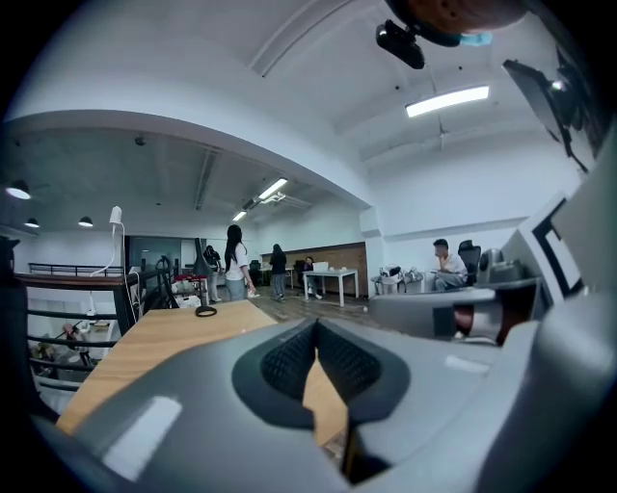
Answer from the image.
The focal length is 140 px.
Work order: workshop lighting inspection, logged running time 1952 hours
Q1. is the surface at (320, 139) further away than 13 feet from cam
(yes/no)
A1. no

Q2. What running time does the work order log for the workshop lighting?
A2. The work order logs a running time of 1952 hours.

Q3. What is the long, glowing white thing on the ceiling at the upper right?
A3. A ceiling light

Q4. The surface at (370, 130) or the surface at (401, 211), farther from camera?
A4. the surface at (401, 211)

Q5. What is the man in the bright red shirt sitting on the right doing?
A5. His shirt is white, not red; he's sitting with a hand near his face.

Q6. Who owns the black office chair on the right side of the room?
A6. I can't tell from the photo who owns it.

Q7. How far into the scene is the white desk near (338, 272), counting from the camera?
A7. 9.9 feet

